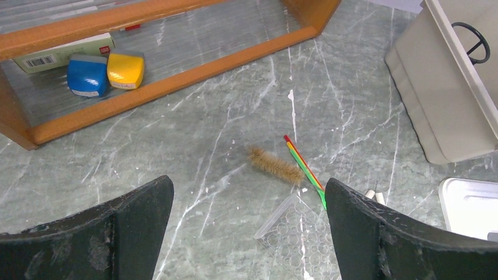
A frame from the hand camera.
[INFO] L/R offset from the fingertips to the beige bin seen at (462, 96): Right: 305mm
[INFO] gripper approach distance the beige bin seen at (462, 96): 234mm
